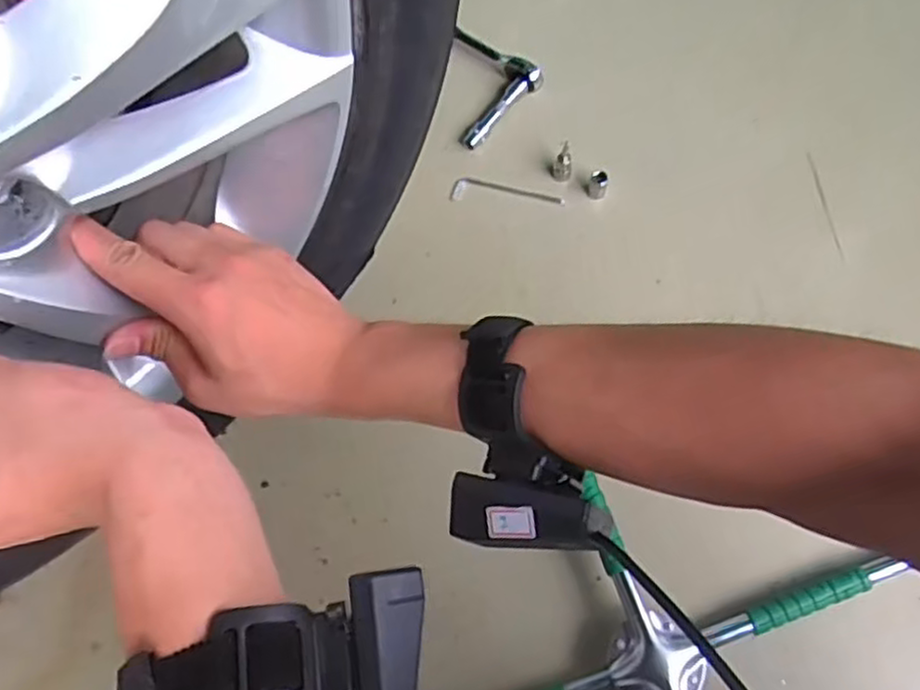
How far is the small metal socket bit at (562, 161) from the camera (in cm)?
68.6
